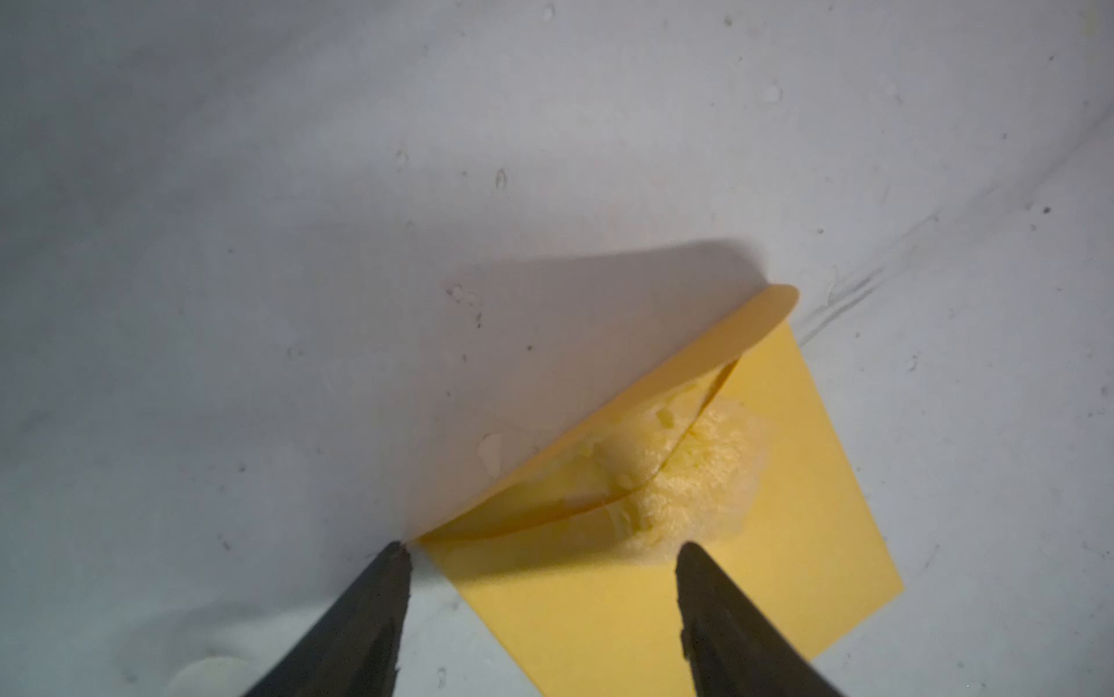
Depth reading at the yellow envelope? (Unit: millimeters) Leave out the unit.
118
